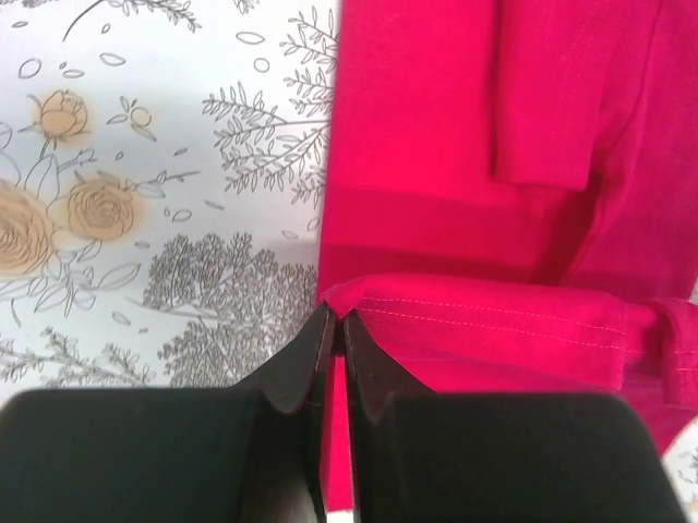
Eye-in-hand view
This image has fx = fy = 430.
Find the distance between pixel x=567, y=376 and the camera. Somewhere near 168 millimetres.
Depth reading at the hem at x=360, y=292? It's 143 millimetres away.
Pixel x=311, y=400 is how far from the hem at x=360, y=292? Approximately 73 millimetres.
Which one is less deep in the scene, pixel x=613, y=82 or pixel x=664, y=366? Going with pixel x=664, y=366.
Is pixel x=311, y=400 nearer the camera than pixel x=254, y=47 is? Write 1 for yes and 0 for no. 1
Tell me the distance from the viewpoint to pixel x=305, y=220. 202 millimetres.
Camera-to-pixel x=573, y=244 range? Approximately 216 millimetres.
